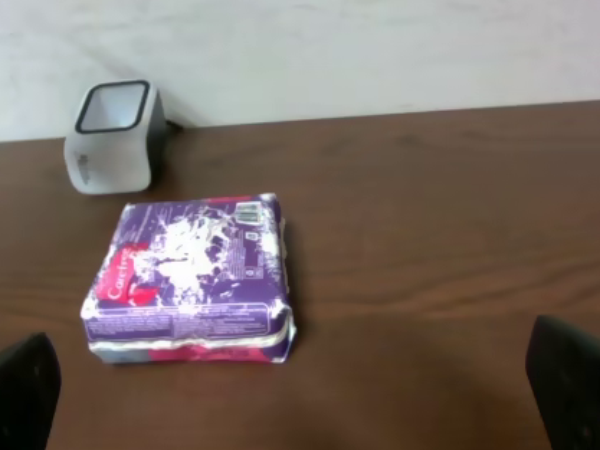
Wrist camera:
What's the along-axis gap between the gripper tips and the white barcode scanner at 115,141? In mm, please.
378
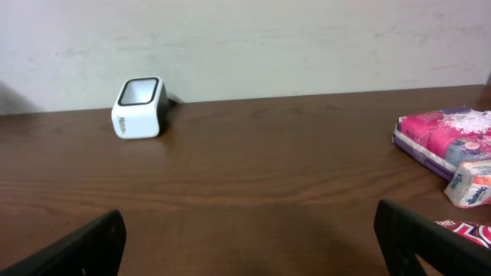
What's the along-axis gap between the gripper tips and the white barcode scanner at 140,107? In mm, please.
368
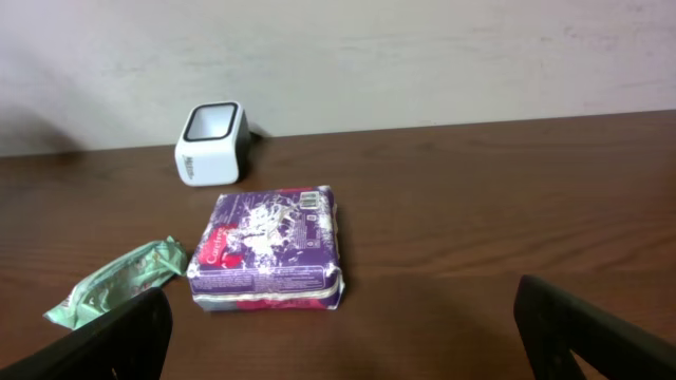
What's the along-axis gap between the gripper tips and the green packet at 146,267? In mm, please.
199
